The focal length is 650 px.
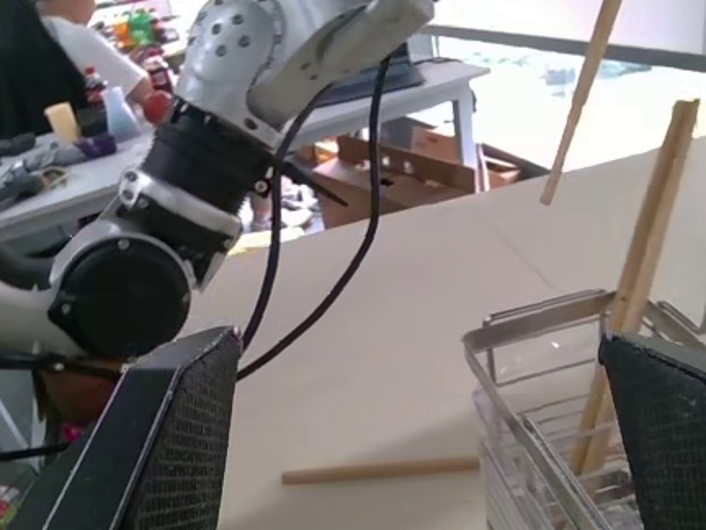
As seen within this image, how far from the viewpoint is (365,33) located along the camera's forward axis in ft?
0.998

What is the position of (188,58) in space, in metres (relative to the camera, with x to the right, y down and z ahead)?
(-0.081, -0.101, 0.323)

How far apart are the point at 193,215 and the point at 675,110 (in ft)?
0.722

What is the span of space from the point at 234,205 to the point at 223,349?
0.253 meters

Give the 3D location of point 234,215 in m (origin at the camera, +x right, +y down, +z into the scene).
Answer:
(-0.063, -0.026, 0.343)

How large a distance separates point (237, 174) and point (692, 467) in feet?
0.918

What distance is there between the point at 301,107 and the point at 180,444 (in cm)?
27.8

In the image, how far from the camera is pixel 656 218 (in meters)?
0.286

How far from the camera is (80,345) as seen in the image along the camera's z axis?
0.314 m

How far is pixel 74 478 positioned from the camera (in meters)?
0.060

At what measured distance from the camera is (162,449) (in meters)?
0.065

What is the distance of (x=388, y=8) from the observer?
0.968ft

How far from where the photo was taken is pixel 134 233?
0.312m

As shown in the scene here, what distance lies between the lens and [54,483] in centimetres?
5.9

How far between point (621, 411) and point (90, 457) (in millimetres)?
75

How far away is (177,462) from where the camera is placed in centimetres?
6.8

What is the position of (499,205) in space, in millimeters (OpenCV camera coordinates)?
(166, -66, 750)

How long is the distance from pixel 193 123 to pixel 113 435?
10.75 inches
